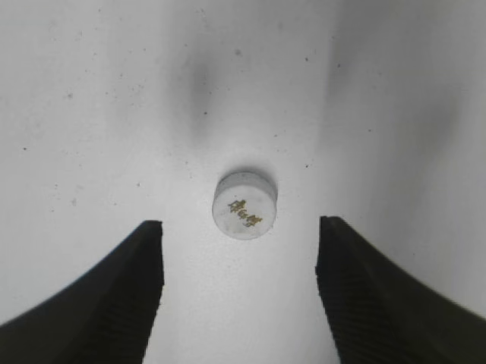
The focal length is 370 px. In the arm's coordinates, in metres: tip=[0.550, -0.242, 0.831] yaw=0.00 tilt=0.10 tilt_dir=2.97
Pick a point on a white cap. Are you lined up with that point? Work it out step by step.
White cap: at (245, 197)
Where the gripper would land: (249, 183)
Offset right in the image ≈ -0.001 m
Offset up in the image ≈ -0.006 m
Image right, in the arm's axes = (cos(yaw), sin(yaw)) = (cos(0.00), sin(0.00)) = (1.000, 0.000)
Image up, in the arm's axes = (-sin(yaw), cos(yaw)) = (0.000, 1.000)
Move = offset right × image right + offset up × image up = -0.001 × (1.000, 0.000) + (-0.006) × (0.000, 1.000) = (-0.001, -0.006) m
Target = tip + move = (0.550, -0.242) + (-0.001, -0.006) = (0.549, -0.248) m
Length of the move = √((-0.001)² + (-0.006)²) = 0.006 m
Lined up (within 0.02 m)? 0.006 < 0.02, so yes
